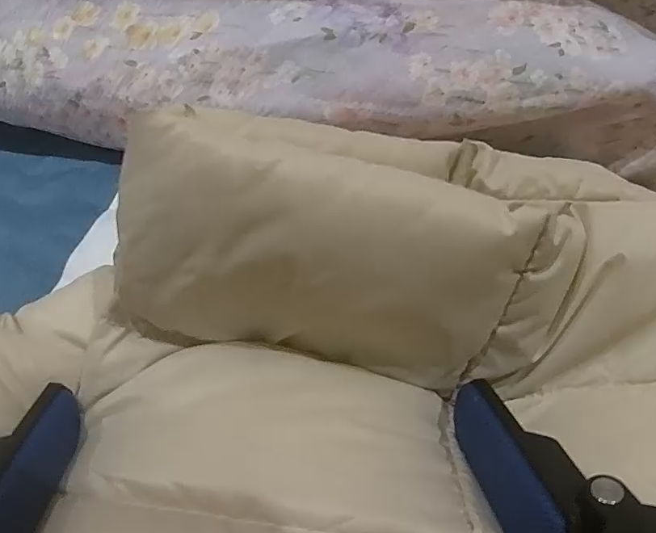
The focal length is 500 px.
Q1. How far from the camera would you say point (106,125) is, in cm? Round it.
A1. 18 cm

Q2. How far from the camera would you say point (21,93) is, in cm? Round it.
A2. 17 cm

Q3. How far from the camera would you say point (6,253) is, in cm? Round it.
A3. 15 cm

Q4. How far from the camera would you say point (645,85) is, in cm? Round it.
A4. 15 cm

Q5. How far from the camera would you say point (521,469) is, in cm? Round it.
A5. 8 cm

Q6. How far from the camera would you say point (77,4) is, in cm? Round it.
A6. 16 cm

